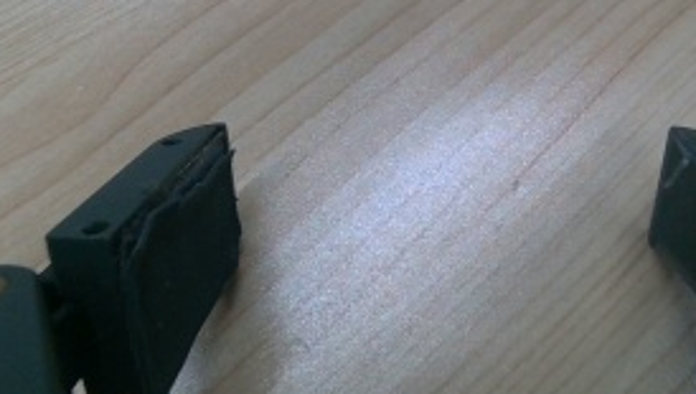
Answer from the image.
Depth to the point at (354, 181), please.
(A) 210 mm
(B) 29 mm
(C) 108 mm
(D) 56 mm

(C) 108 mm

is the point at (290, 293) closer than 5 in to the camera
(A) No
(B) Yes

(B) Yes

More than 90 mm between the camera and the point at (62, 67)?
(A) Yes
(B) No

(A) Yes

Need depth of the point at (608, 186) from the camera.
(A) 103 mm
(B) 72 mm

(A) 103 mm

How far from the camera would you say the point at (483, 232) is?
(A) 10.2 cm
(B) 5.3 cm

(A) 10.2 cm

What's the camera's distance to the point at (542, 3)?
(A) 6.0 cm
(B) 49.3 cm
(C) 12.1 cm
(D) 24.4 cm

(C) 12.1 cm

